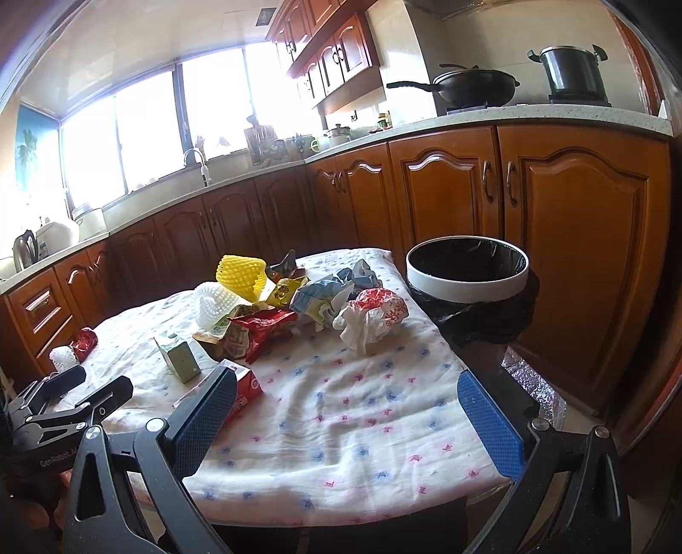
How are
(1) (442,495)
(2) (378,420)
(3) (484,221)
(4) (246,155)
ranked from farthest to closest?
1. (4) (246,155)
2. (3) (484,221)
3. (2) (378,420)
4. (1) (442,495)

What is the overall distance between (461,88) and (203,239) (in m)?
1.566

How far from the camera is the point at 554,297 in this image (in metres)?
0.505

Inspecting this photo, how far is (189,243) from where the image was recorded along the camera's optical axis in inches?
55.60

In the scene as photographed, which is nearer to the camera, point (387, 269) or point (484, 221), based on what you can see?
point (387, 269)

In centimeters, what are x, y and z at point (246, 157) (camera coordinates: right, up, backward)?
(-79.1, 107.0, -177.1)

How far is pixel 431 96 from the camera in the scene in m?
0.853

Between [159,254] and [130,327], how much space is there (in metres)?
1.140

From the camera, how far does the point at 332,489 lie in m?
0.140

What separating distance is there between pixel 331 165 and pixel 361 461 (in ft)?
4.516

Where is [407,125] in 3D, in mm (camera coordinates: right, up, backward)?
(192, 523, -685)

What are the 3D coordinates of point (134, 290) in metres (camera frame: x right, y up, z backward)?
(-1.382, 0.013, -1.300)

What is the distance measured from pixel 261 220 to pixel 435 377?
5.227 feet

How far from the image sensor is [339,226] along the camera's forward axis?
1495 millimetres

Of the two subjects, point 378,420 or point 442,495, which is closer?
point 442,495

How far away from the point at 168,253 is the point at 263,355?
1506 mm

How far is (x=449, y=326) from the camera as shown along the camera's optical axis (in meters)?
0.309

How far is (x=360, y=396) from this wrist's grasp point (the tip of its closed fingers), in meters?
0.106

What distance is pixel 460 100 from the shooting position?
0.678m

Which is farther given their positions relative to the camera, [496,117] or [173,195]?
[173,195]

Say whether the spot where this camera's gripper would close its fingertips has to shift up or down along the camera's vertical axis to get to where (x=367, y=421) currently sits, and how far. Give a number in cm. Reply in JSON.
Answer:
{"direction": "down", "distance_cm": 6.8}

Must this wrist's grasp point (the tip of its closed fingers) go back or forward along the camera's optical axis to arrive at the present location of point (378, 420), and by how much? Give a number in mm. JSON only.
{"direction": "forward", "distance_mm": 64}

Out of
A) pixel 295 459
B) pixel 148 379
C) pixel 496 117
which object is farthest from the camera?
pixel 496 117

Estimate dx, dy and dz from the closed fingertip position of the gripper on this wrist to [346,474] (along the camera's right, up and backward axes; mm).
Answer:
(-1, -90, -22)

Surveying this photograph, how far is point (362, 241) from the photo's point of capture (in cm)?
132.2

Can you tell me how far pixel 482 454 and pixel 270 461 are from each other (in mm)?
157

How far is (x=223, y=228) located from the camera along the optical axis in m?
1.488
